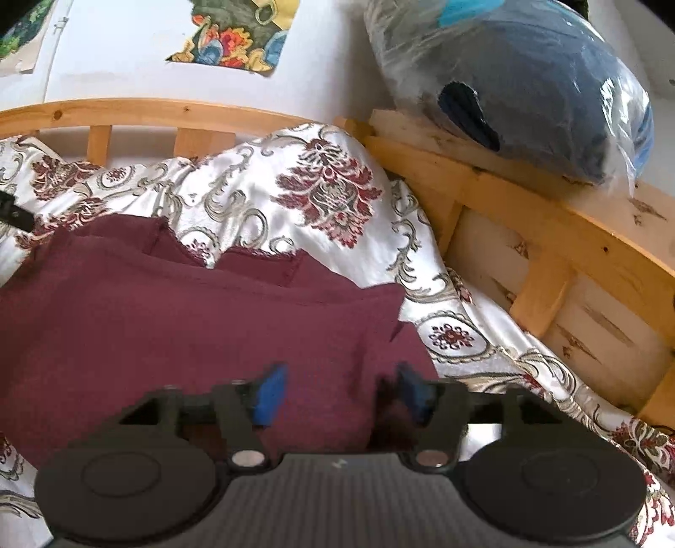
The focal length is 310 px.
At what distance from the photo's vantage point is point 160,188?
1.269 ft

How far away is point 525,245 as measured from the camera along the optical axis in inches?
12.90

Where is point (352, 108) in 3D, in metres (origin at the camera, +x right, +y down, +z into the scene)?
(0.027, -0.435, 0.649)

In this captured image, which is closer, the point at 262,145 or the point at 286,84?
the point at 262,145

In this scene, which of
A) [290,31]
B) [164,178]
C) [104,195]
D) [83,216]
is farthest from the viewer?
[290,31]

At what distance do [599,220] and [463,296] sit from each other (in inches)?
7.15

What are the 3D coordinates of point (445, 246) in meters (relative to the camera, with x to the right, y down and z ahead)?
(0.151, -0.066, 0.433)

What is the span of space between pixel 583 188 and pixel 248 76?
63.9 cm

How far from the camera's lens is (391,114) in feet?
1.864

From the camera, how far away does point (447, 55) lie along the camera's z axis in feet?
0.942

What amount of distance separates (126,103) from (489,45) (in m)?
0.594

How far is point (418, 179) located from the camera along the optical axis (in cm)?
46.0

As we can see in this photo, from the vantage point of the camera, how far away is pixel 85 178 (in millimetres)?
387

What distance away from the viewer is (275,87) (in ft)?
1.841

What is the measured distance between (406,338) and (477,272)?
242mm

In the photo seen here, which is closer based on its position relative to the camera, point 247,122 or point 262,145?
point 262,145

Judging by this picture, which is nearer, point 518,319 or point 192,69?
point 518,319

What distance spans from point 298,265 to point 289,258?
0.015 metres

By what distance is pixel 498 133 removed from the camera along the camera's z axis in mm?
262

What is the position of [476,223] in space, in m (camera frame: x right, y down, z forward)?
(0.183, -0.094, 0.389)

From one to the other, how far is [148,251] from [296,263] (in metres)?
0.178

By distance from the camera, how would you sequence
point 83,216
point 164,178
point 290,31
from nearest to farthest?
point 83,216 < point 164,178 < point 290,31

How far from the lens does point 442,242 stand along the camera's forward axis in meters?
0.429
